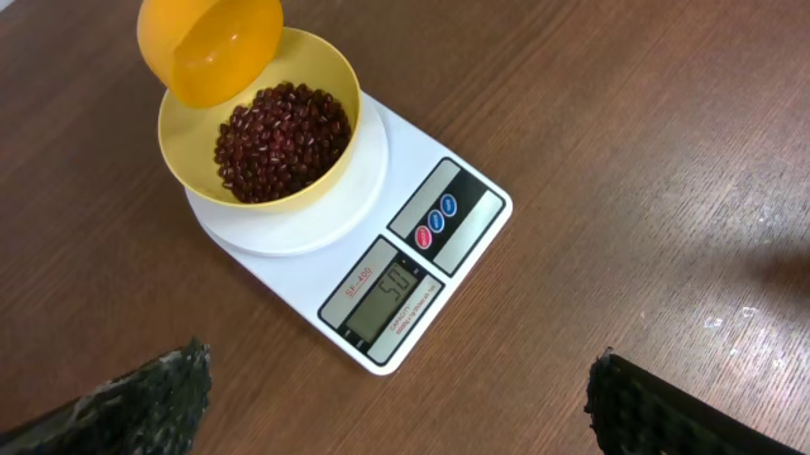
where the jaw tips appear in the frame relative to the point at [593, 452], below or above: above
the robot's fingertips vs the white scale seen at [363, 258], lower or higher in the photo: lower
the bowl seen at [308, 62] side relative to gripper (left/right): left
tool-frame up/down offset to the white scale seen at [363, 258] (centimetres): 6.7 down
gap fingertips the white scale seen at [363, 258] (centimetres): 18.2
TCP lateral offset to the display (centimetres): 1.1 left
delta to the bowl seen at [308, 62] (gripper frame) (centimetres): 6.3 left, 5.2 up, 21.6 forward
